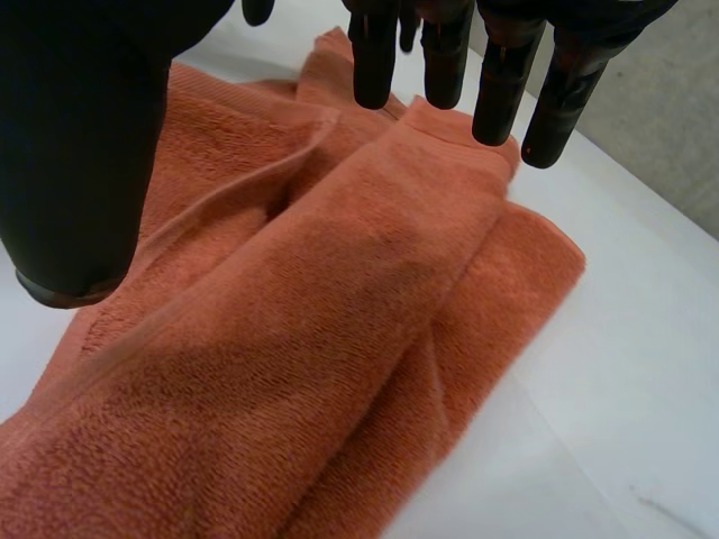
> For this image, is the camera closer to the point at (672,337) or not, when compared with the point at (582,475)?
No.
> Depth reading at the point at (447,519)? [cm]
Roughly 17.7 centimeters.
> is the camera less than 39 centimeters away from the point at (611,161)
No.
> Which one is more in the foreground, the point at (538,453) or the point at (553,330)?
The point at (538,453).
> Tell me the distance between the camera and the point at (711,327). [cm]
Roughly 39.0 centimeters.
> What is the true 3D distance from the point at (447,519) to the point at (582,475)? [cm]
Roughly 8.5 centimeters.
